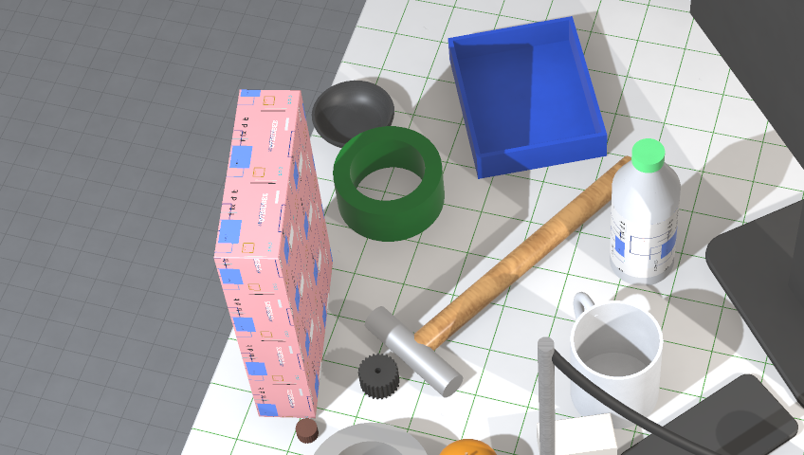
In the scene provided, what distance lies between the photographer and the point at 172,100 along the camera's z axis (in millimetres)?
3002

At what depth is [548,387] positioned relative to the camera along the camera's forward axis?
137.1 centimetres

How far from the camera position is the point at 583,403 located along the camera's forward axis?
5.648 ft

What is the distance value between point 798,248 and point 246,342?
523 mm

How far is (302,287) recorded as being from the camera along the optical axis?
1.670 meters

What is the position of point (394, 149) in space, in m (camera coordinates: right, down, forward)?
(-0.007, -0.080, 1.898)

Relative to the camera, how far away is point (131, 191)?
9.533 feet

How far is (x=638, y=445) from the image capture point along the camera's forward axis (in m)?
1.714

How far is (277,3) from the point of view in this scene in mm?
3104

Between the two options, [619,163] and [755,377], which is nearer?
[755,377]

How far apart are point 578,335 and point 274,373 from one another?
283 millimetres

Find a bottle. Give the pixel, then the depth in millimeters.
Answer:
(644,216), 1723 millimeters

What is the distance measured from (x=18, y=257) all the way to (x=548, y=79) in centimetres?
116.9

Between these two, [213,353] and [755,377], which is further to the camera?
[213,353]

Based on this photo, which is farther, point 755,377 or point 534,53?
point 534,53

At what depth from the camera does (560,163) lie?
6.268ft

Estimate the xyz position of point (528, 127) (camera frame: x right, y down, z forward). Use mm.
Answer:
(132, -105, 1938)

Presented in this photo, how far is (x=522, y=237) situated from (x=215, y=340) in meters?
0.973
